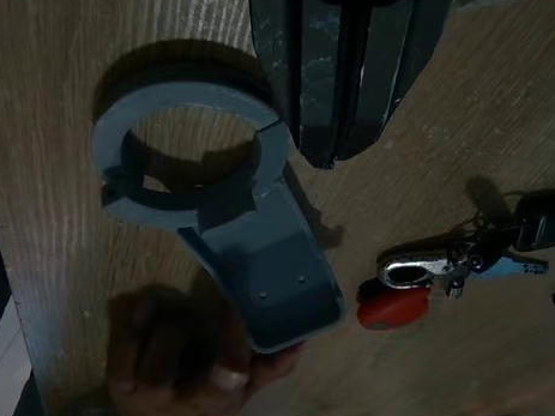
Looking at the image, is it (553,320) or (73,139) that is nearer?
(73,139)

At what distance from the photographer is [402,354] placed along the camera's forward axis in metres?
0.342

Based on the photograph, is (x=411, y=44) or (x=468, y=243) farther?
(x=468, y=243)

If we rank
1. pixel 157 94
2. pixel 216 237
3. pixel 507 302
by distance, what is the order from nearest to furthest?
pixel 157 94 < pixel 216 237 < pixel 507 302

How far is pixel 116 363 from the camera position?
0.251 m

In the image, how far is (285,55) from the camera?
7.5 cm

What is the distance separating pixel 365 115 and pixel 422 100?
0.269 feet

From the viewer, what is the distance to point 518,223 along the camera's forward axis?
0.208 m

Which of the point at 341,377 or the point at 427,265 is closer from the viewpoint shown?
the point at 427,265

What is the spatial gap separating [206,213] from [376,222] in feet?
0.259

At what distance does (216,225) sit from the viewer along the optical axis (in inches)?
6.89

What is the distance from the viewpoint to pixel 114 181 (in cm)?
16.4

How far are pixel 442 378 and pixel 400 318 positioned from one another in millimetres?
174

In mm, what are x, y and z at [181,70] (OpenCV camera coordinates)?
(-28, -40, 138)

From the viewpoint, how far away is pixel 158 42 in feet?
0.438

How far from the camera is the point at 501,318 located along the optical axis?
30.6 centimetres

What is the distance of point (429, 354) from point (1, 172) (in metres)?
0.300

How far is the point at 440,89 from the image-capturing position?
0.154 metres

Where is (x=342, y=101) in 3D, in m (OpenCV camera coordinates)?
(0.011, -0.019, 0.083)

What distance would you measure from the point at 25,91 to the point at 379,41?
0.115m

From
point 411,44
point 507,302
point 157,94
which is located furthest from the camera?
point 507,302

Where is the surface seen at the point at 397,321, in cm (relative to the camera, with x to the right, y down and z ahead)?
(6.7, 6.3, 26.2)

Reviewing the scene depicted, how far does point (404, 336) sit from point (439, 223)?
0.423ft
